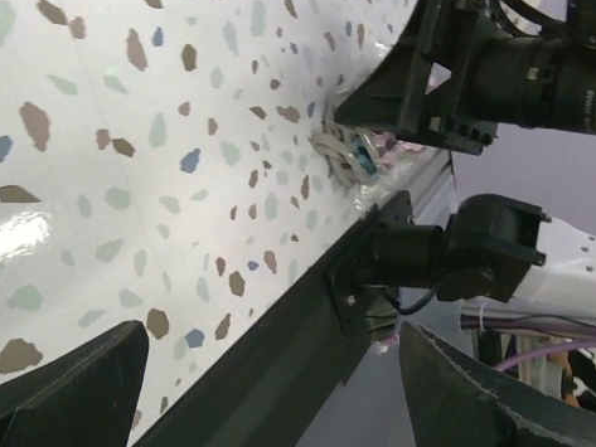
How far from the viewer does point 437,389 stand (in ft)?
0.349

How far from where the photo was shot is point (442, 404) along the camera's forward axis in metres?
0.103

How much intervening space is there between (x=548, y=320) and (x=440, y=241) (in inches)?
14.31

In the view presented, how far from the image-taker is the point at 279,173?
1.215 feet

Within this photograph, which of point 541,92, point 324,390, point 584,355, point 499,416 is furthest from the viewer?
point 584,355

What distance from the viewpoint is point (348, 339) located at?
0.452m

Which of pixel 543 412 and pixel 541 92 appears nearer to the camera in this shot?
pixel 543 412

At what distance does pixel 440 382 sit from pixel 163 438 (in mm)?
216

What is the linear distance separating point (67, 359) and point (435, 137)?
301mm

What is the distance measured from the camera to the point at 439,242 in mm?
447

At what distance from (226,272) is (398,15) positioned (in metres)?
0.399

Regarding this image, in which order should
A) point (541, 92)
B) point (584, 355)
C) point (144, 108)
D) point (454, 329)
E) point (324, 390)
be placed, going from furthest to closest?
point (584, 355), point (454, 329), point (324, 390), point (541, 92), point (144, 108)

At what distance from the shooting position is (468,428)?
0.289ft

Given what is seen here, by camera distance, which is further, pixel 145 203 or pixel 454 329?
pixel 454 329

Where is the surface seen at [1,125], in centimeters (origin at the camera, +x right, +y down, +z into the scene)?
(-12.2, -4.0, 20.3)

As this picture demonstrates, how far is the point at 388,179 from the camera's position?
21.24 inches

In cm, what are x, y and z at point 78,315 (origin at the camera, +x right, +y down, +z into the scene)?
(-10.5, 4.4, 23.1)

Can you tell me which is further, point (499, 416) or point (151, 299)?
point (151, 299)

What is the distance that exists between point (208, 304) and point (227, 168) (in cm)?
8.8

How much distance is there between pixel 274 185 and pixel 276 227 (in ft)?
0.101

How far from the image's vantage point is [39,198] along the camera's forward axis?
0.216 meters

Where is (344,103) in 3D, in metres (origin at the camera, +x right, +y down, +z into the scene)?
(0.036, -0.093, 0.387)

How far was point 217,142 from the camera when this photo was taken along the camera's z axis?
313 millimetres
